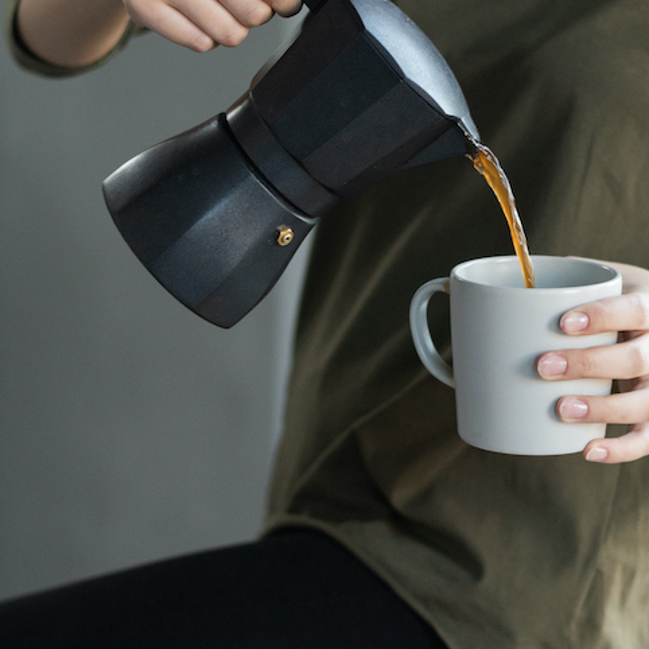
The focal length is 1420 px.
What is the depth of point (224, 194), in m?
0.703
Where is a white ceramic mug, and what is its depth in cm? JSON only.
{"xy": [513, 350], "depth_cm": 69.4}
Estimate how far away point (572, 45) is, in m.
0.836
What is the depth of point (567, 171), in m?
0.841
